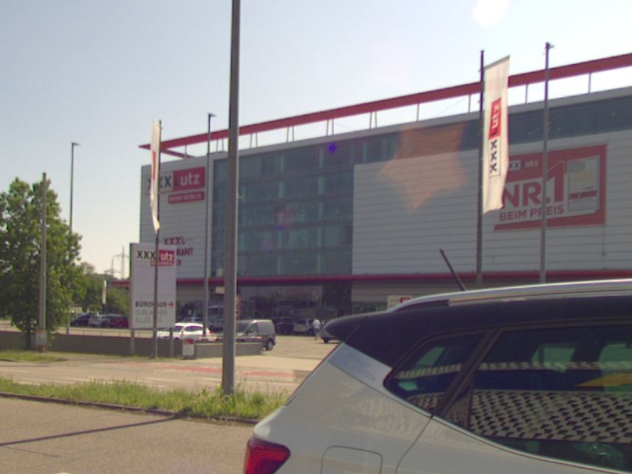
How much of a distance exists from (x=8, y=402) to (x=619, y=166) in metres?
80.4

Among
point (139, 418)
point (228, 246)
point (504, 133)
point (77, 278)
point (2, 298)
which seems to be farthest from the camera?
point (77, 278)

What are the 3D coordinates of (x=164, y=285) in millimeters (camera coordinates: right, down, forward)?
(-7976, 2428, 40002)

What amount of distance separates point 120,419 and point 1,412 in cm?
206

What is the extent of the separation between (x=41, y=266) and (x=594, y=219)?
2414 inches

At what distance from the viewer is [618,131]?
278 ft

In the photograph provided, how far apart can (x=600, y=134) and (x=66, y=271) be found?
200 feet

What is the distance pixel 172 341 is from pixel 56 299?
7600 millimetres

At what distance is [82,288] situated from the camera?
45651 mm

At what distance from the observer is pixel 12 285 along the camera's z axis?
140 feet

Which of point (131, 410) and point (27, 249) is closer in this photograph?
point (131, 410)

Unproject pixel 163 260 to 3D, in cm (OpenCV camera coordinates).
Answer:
(-801, 121, 4010)

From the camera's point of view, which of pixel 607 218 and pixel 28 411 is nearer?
pixel 28 411

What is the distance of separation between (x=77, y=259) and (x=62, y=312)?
355 cm

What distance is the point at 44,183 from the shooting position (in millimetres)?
42048

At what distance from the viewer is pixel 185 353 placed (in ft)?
146

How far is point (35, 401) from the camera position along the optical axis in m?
12.5

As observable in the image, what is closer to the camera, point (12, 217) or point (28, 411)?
point (28, 411)

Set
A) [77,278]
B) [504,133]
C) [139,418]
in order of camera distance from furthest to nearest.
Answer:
[77,278] > [504,133] > [139,418]

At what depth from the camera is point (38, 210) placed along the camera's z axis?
149 ft

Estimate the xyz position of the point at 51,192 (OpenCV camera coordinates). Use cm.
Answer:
(-1566, -256, 4479)

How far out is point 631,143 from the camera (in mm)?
83868

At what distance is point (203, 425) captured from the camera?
9.95 meters
